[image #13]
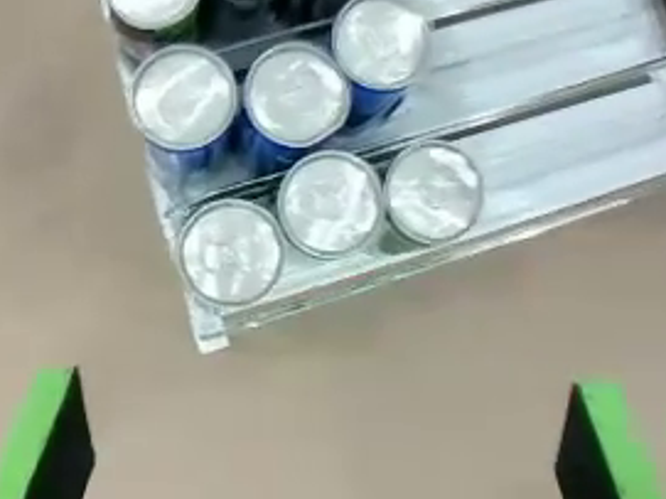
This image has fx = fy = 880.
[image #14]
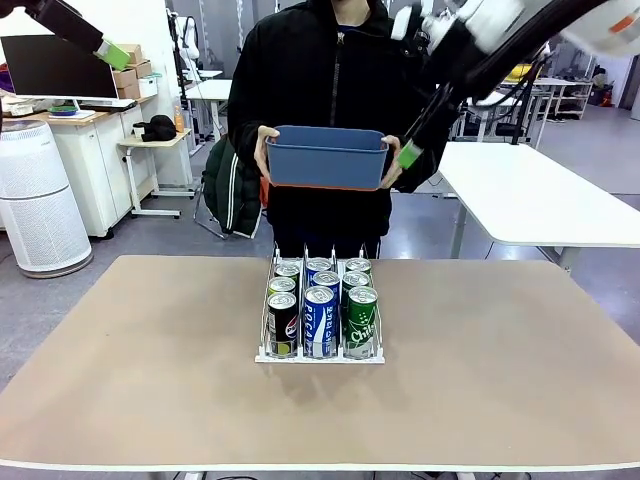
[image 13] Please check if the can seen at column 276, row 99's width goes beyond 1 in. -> yes
